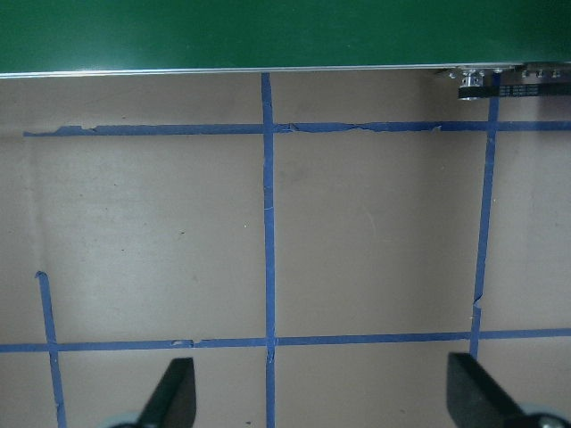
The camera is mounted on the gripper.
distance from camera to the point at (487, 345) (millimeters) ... 497
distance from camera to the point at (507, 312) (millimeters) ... 489
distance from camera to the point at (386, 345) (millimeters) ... 491
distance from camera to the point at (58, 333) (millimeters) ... 472
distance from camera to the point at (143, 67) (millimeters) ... 350
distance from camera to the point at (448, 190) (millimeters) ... 457
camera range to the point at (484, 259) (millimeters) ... 475
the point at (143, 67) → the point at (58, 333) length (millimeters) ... 319
